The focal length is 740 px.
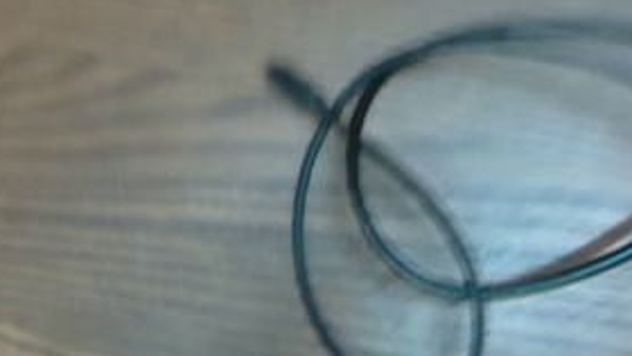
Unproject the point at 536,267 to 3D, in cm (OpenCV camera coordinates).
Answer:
(7.6, 3.1, 28.2)

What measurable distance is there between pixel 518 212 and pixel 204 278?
0.387 feet

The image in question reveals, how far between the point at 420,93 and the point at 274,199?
0.070 metres

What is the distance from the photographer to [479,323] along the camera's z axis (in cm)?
28.0

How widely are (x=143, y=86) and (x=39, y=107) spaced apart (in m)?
0.047

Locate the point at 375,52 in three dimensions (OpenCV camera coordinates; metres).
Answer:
(0.022, -0.050, 0.298)

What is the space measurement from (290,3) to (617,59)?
12.3cm

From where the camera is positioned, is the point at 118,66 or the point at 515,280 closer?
the point at 515,280

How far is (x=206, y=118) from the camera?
0.974 ft

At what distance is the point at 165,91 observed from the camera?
300mm

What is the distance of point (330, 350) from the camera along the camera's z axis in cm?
28.0

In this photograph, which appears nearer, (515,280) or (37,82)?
(515,280)

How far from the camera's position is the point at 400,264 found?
284 millimetres

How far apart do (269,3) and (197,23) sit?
3.1cm

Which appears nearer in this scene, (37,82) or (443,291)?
(443,291)

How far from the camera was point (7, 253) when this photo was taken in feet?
0.953

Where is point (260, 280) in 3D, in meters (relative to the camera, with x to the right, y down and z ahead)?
(-0.022, 0.039, 0.285)

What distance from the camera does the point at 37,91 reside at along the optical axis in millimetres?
302

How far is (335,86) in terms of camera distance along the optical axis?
0.297 meters

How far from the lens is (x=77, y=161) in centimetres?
29.6

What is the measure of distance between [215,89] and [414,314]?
0.116 meters
